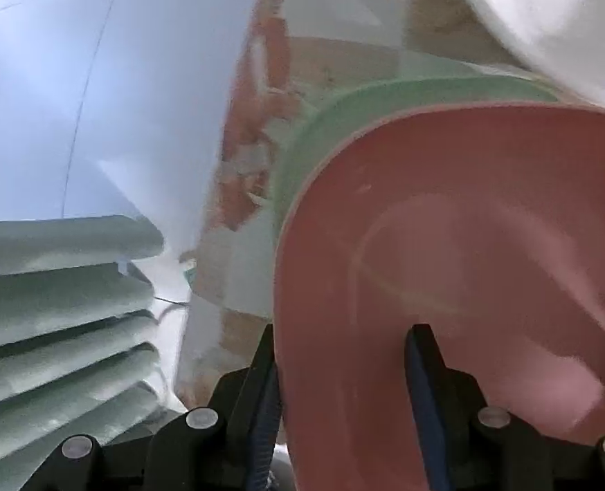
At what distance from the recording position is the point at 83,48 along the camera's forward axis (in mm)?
817

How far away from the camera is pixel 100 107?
2.663 feet

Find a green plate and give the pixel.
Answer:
[357, 119]

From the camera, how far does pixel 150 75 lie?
0.784 metres

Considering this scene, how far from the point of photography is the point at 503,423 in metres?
0.070
